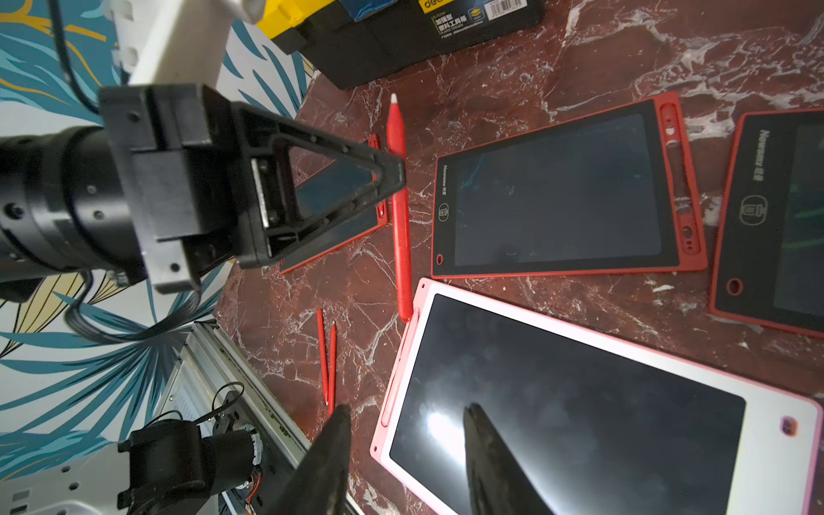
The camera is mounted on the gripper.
fingertip distance (the toolbox at <401, 40>)	16.6 inches.
the pink tablet at <580, 401> left/right from fingers	Right: 5.4 inches.
the pink tablet at <580, 401> along-axis offset from the gripper tips	3.7 inches.
the red-framed tablet at <557, 191> lateral offset from jaws	Right: 5.6 inches.
